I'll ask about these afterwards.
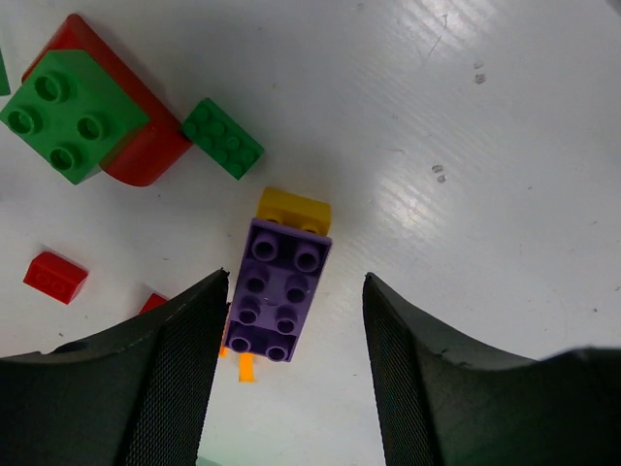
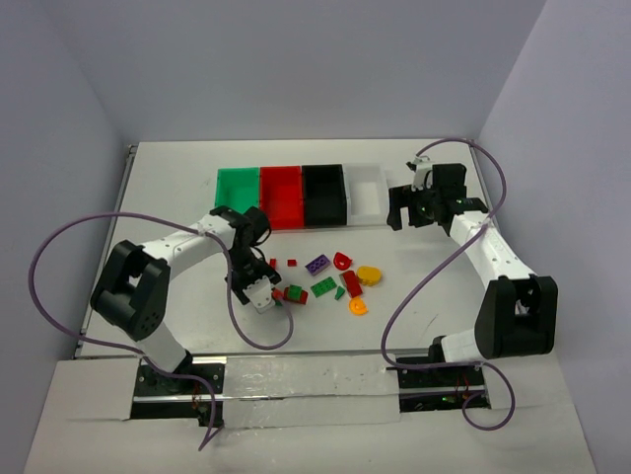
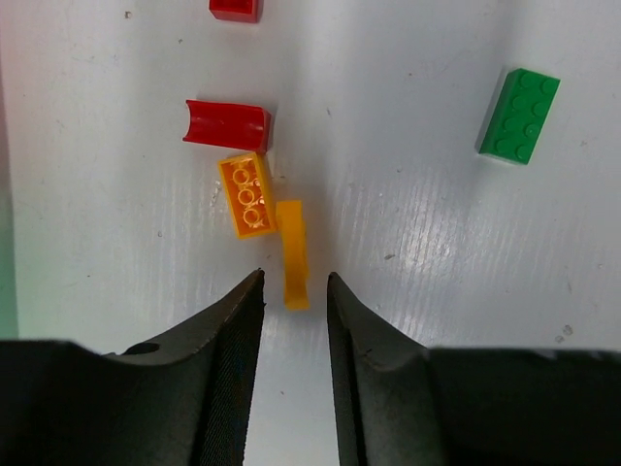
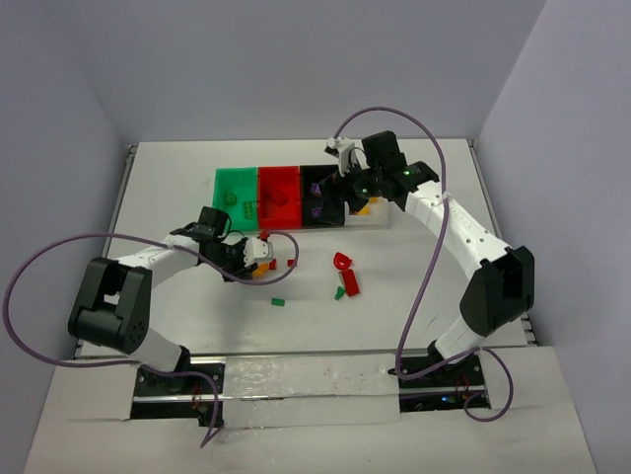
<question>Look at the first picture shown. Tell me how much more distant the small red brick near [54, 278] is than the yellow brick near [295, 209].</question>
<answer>3.7 centimeters</answer>
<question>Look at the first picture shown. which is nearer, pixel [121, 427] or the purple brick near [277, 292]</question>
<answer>Pixel [121, 427]</answer>
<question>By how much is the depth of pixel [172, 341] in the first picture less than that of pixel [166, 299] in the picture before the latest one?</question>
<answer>7.9 centimeters</answer>
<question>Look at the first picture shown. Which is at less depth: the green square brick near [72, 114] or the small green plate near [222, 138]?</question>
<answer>The green square brick</answer>
